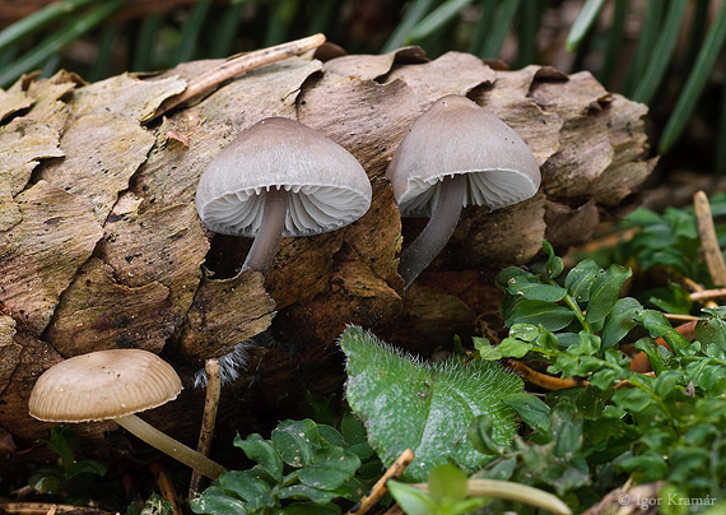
Give the depth of the mushroom stem at [434, 228] relative to the camera. Measure in centimetres.
=> 12.6
depth of the gray mushroom cap at [285, 170]
Measure in centimetres.
=> 11.0
Can you tell how far the mushroom at [115, 398] is from the camera in centimetres?
=> 10.5
When you look at this picture and think about how far things are from the camera, which would you say is nearer, the dry twig at [240, 69] or the green leaf at [424, 403]?
=> green leaf
please estimate depth for point [110, 172]
Measure in centimetres.
=> 12.1
From the camera, how far is point [116, 218] in centimetres?
=> 11.8
Find the distance between the mushroom at [115, 398] and point [150, 286]. Measure in centimetres.
=> 1.6
Estimate how far the mushroom stem at [434, 228] lies from the dry twig at [240, 69] in the physical scene. Measure in centimetres.
=> 3.4
